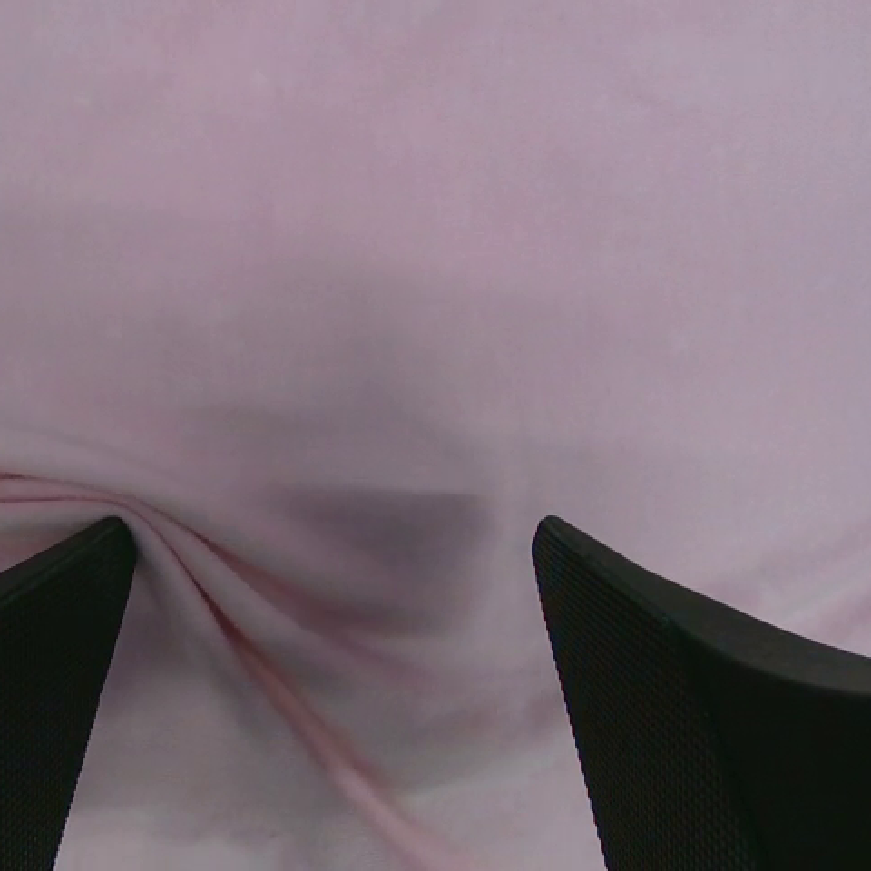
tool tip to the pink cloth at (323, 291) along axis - 4.2 centimeters.
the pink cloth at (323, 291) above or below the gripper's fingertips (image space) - Above.
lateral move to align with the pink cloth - Left by 0.1 centimeters.
